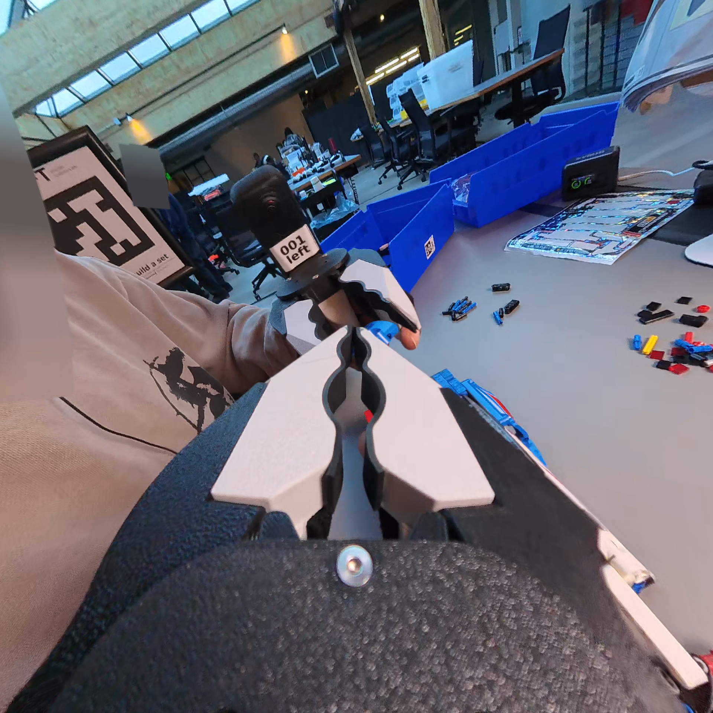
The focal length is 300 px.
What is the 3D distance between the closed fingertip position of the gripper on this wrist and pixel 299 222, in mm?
152

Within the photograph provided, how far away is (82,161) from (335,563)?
0.856 meters

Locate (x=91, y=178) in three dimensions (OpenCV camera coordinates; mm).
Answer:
(-527, -354, 595)

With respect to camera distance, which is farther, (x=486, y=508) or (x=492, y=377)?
(x=492, y=377)

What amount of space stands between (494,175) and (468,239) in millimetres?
114

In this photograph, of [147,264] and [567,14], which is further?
[567,14]

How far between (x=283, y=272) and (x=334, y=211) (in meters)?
2.593

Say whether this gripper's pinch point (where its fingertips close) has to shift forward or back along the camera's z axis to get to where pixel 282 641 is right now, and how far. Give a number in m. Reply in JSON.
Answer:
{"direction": "back", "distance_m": 0.111}

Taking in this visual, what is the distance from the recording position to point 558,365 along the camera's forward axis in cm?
29.1

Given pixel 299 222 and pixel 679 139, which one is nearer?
pixel 299 222

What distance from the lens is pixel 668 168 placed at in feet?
5.752

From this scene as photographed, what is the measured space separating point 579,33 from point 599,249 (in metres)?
6.017

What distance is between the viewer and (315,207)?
3.643 meters

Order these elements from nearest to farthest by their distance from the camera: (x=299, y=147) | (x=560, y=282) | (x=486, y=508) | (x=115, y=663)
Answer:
(x=115, y=663) → (x=486, y=508) → (x=560, y=282) → (x=299, y=147)

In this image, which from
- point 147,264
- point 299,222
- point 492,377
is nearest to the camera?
point 299,222

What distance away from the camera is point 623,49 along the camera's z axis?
11.910 feet

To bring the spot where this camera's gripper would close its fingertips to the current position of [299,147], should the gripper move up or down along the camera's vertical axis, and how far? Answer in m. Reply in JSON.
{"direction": "up", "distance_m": 3.123}

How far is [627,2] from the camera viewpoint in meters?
3.363

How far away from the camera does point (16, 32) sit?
11.352 feet

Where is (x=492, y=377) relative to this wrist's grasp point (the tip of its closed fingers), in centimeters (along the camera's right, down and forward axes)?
(14.2, 3.6, 15.9)

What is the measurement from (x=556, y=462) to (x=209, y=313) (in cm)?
44.7

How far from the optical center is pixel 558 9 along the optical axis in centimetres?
393.1

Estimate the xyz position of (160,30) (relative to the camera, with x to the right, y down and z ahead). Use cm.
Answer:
(-246.3, -409.5, 375.5)

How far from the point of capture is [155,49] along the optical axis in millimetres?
4941

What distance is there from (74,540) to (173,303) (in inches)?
11.82

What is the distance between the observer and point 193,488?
0.214 ft

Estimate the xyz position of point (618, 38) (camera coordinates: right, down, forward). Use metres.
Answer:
(3.145, -3.828, 3.596)
